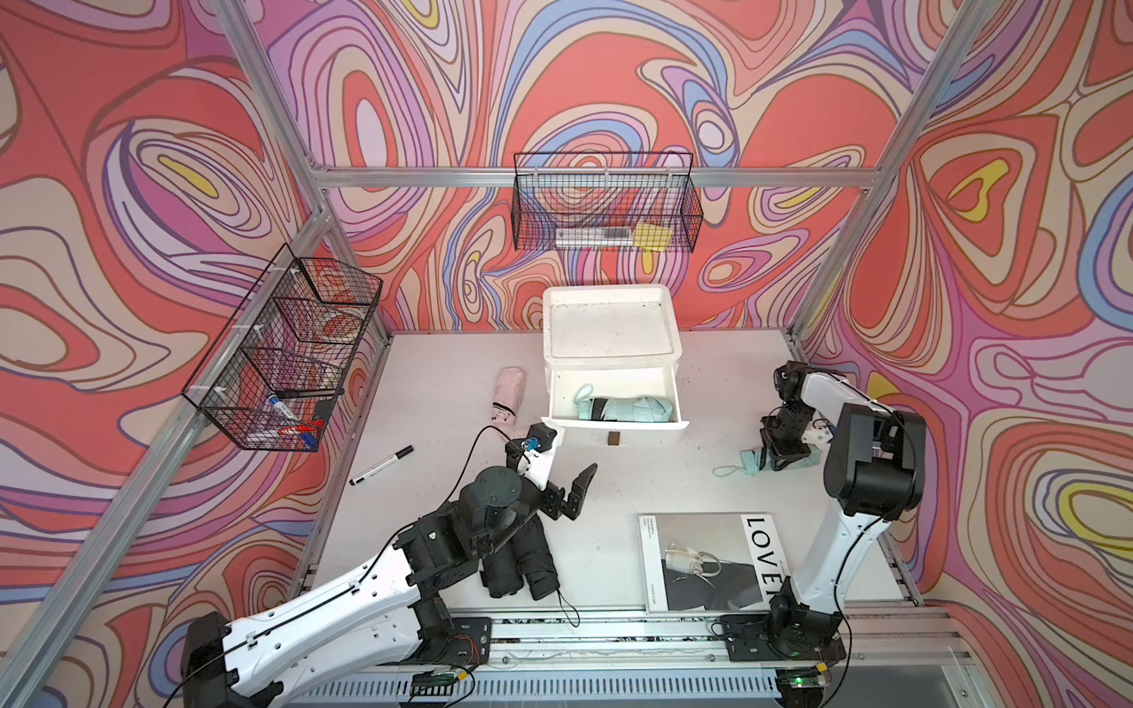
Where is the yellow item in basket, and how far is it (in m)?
(649, 235), 0.924 m
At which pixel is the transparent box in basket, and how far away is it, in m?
(569, 237), 0.834 m
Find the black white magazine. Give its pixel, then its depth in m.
(690, 563), 0.797 m
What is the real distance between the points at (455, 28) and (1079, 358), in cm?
105.6
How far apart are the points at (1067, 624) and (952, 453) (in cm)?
26.1
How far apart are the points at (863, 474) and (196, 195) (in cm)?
101.2
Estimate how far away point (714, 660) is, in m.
0.73
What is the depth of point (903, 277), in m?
0.86
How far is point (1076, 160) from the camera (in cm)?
57.0
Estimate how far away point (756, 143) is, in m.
0.89
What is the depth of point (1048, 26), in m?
0.60
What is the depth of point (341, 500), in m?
0.92
